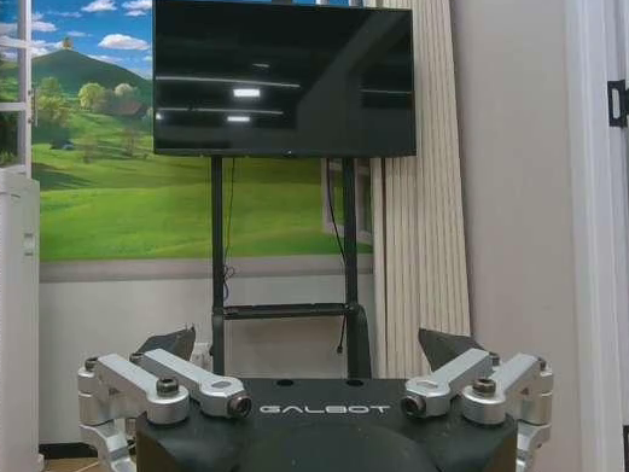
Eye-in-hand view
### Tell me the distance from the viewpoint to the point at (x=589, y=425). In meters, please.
Around 1.29 meters.

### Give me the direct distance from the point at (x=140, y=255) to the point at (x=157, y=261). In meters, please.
Around 0.07 meters.

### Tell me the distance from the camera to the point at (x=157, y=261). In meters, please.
Around 1.83 meters.

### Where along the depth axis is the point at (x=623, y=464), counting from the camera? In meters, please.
Around 1.29 meters.

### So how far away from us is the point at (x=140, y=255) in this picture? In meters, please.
Around 1.82 meters.

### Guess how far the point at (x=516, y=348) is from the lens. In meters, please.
Around 1.54 meters.

